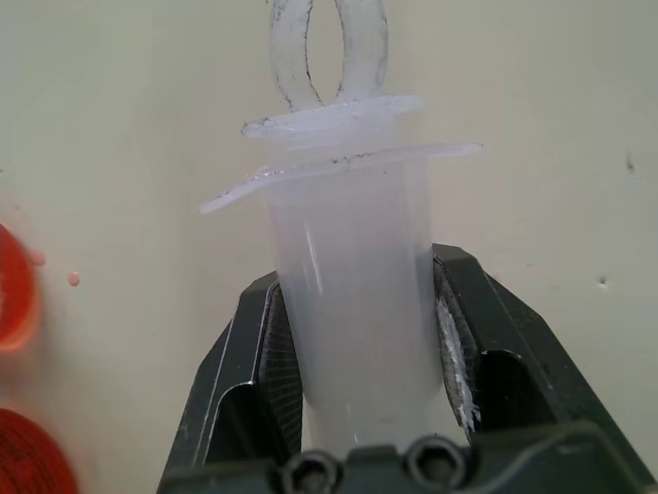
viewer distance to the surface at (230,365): 0.07 metres
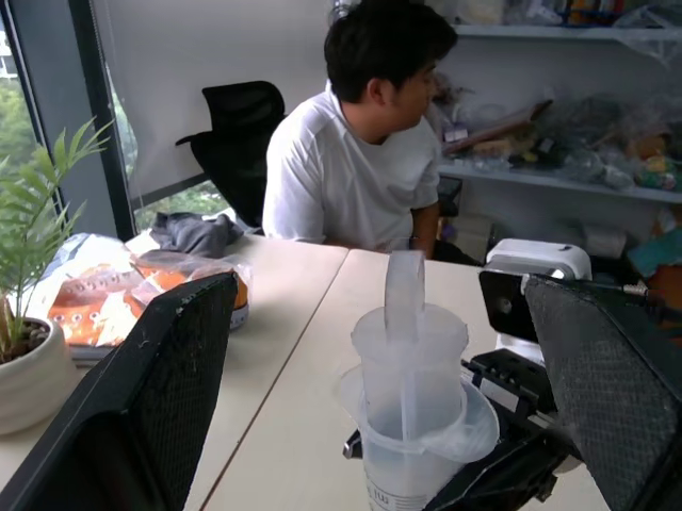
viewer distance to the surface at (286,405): 0.42 metres
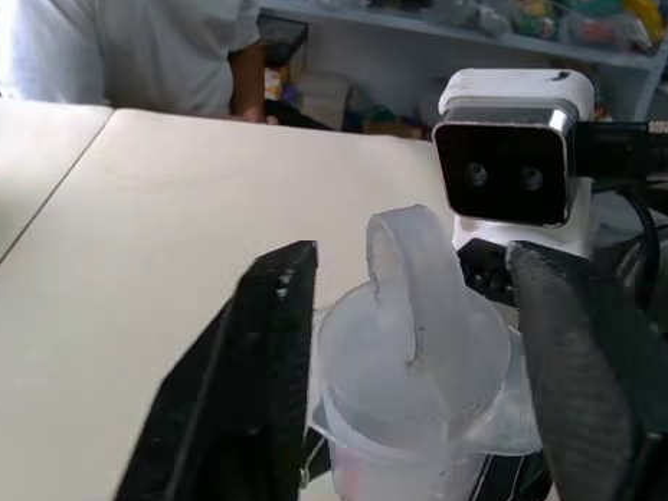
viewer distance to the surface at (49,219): 0.47 metres
